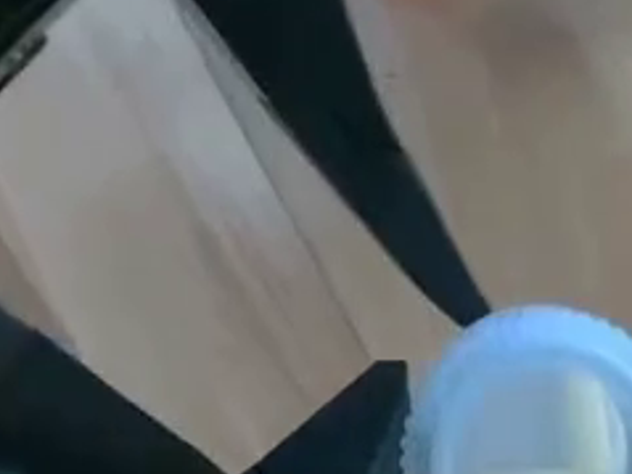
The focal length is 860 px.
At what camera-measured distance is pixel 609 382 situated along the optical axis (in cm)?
8.5

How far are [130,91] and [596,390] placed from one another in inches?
13.37

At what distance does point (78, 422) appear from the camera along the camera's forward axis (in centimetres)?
13.3

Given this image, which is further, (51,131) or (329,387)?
(51,131)

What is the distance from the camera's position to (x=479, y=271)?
19.4 cm

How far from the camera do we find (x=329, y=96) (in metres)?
0.13

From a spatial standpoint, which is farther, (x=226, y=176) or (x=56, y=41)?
(x=56, y=41)

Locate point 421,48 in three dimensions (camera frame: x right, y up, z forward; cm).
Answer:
(2.7, 4.6, 21.1)

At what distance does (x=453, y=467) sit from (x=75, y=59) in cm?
35.6

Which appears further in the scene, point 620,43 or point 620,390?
point 620,43

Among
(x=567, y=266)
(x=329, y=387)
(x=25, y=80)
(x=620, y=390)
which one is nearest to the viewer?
(x=620, y=390)

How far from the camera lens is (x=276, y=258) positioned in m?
0.36

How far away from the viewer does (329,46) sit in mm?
132

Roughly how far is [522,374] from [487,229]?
0.11 m

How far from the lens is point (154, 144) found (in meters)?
0.39

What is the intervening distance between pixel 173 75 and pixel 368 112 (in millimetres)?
274

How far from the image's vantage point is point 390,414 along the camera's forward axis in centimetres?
8.7

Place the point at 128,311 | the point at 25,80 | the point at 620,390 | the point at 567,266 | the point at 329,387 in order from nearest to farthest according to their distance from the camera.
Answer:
the point at 620,390
the point at 567,266
the point at 329,387
the point at 128,311
the point at 25,80

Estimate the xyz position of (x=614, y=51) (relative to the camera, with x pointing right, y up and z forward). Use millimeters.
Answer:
(72, 45, 199)

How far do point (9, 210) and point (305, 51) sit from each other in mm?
293

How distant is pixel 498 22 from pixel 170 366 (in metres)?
0.21

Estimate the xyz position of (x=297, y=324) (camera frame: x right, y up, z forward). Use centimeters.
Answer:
(-0.6, -3.5, 35.4)

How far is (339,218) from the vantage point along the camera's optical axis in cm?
20.5
